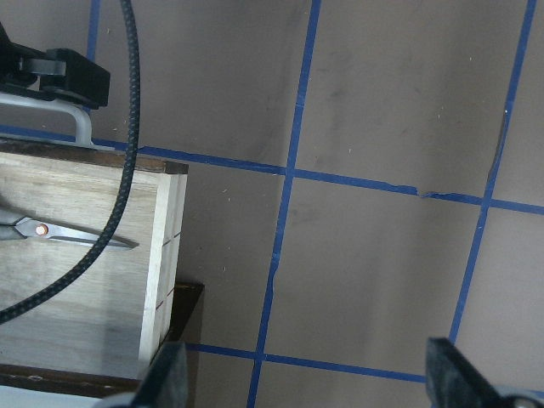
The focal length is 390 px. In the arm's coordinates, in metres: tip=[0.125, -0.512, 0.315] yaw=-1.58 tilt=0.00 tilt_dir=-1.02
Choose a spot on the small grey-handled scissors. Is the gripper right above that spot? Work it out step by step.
Small grey-handled scissors: pixel (18, 225)
Spot straight below the gripper: (285, 227)
Error right in the picture ≈ -0.239 m
Error up in the picture ≈ 0.027 m
Picture right, in the arm's axes = (cos(yaw), sin(yaw)) = (cos(-1.58), sin(-1.58)) = (-0.009, -1.000)
Picture up, in the arm's axes = (-sin(yaw), cos(yaw)) = (1.000, -0.009)
Move = error right · picture right + error up · picture up = -0.239 · (-0.009, -1.000) + 0.027 · (1.000, -0.009) = (0.029, 0.239) m
Goal = tip + move = (0.125, -0.512) + (0.029, 0.239) = (0.154, -0.273) m
Distance to move = √(0.029² + 0.239²) = 0.241 m
Lined up (within 0.02 m)? 0.241 ≥ 0.02, so no
